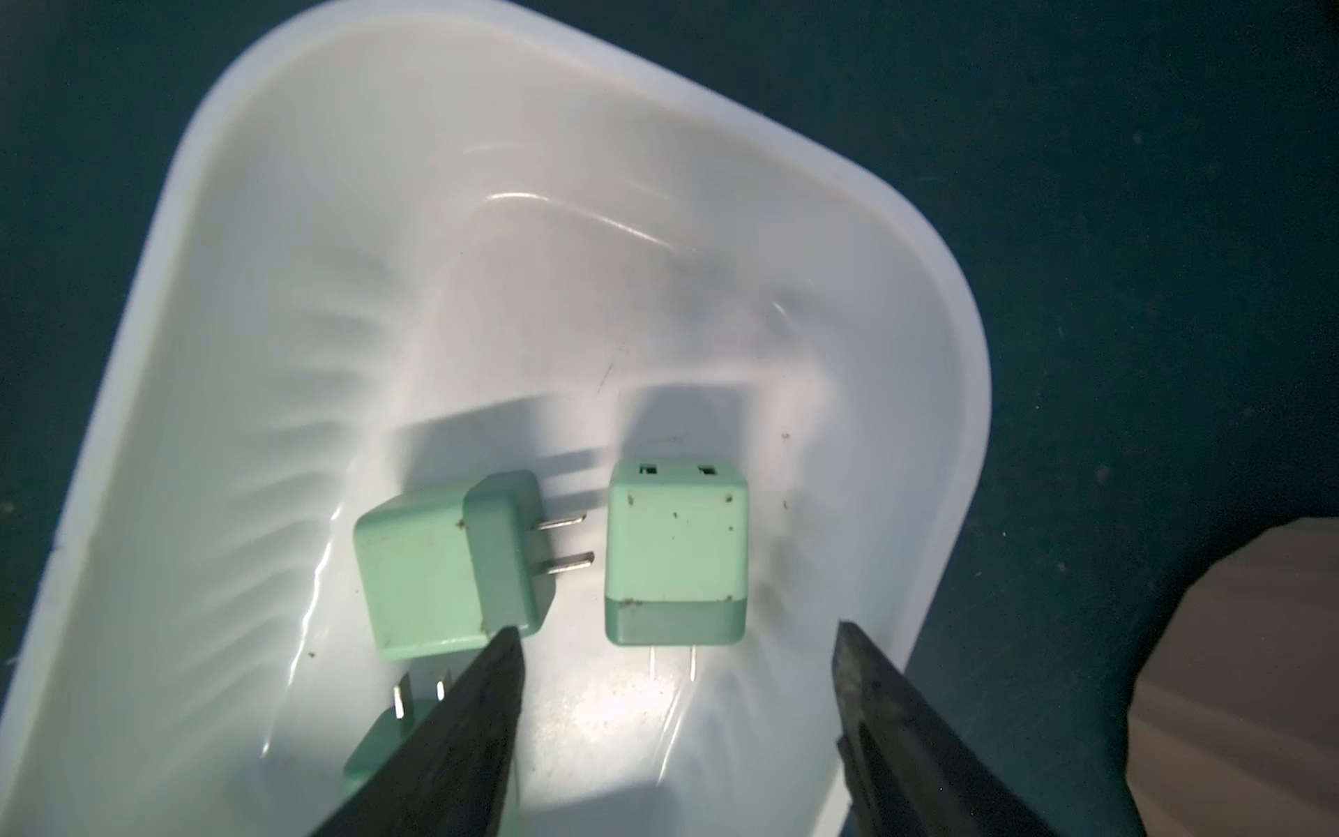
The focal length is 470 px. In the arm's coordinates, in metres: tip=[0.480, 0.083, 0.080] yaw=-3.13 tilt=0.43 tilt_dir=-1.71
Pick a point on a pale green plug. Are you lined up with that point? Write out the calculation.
Pale green plug: at (676, 562)
Where the gripper would land: (678, 589)
Offset right in the picture ≈ 0.000 m
Offset up in the picture ≈ 0.007 m
Picture right, in the arm's axes = (cos(yaw), sin(yaw)) = (cos(-3.13), sin(-3.13)) = (-1.000, -0.012)
Picture up, in the arm's axes = (-sin(yaw), cos(yaw)) = (0.012, -1.000)
Move = offset right × picture right + offset up × picture up = 0.000 × (-1.000, -0.012) + 0.007 × (0.012, -1.000) = (0.000, -0.007) m
Target = tip + move = (0.480, 0.083) + (0.000, -0.007) = (0.480, 0.076) m
Length of the move = √(0.000² + (-0.007)²) = 0.007 m
Lined up (within 0.02 m)? 0.007 < 0.02, so yes
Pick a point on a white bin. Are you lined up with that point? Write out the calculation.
White bin: at (490, 254)
Where the gripper would land: (678, 589)
Offset right in the picture ≈ -0.059 m
Offset up in the picture ≈ 0.093 m
Picture right, in the arm's axes = (cos(yaw), sin(yaw)) = (cos(-3.13), sin(-3.13)) = (-1.000, -0.012)
Picture up, in the arm's axes = (-sin(yaw), cos(yaw)) = (0.012, -1.000)
Move = offset right × picture right + offset up × picture up = -0.059 × (-1.000, -0.012) + 0.093 × (0.012, -1.000) = (0.060, -0.092) m
Target = tip + move = (0.480, 0.083) + (0.060, -0.092) = (0.540, -0.009) m
Length of the move = √(0.060² + (-0.092)²) = 0.110 m
Lined up (within 0.02 m)? 0.110 ≥ 0.02, so no
